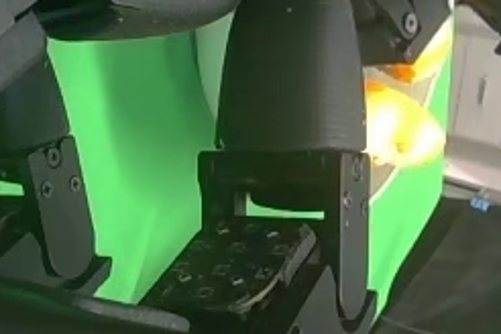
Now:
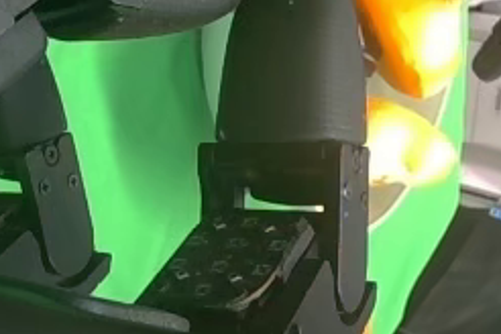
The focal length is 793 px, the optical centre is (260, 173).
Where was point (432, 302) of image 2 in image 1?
[414, 290]
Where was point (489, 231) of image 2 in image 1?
[471, 221]
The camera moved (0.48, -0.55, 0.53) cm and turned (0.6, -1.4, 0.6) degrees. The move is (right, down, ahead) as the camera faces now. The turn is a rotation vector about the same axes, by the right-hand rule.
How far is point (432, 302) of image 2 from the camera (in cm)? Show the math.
Same point in image 1: (414, 290)
Lens distortion: small
With the camera's turn undone = (414, 290) rotated by (-0.6, 1.4, -0.6) degrees = (436, 297)
Parallax in y = 297 - 302 = -5 px, too small to triangulate
Estimated depth ≈ 133.0 cm
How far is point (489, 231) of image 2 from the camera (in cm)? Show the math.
Same point in image 1: (471, 221)
Lens distortion: small
With the camera's turn undone = (471, 221) rotated by (-0.6, 1.4, -0.6) degrees = (493, 227)
Parallax in x = 493 - 489 = 4 px, too small to triangulate
Estimated depth ≈ 145.3 cm
